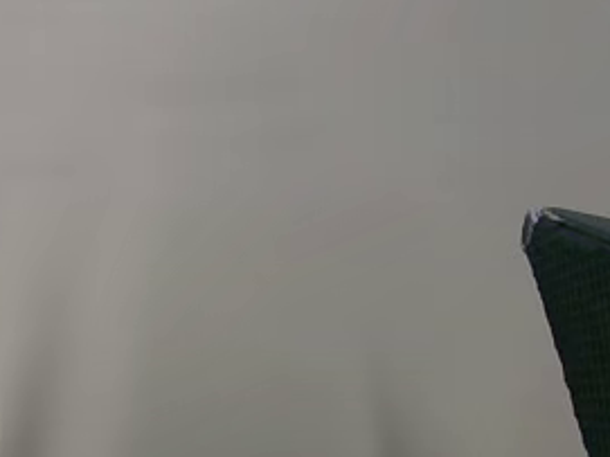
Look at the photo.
Length of the straight line joining the spot at pixel (68, 151) and the spot at pixel (588, 368) in cm? Number only.
=> 19.5
From where this photo was taken, how far away is the spot at pixel (88, 410) in cm? Number only.
=> 19.3
does the camera sit more than 40 centimeters from the spot at pixel (160, 408)
Write 1 for yes and 0 for no.
=> 0
What's the spatial distance between the spot at pixel (163, 370) and the spot at pixel (160, 408) in cm? Number only.
=> 1.0
The spot at pixel (68, 151) or the spot at pixel (314, 350), which one's closer?
=> spot at pixel (314, 350)
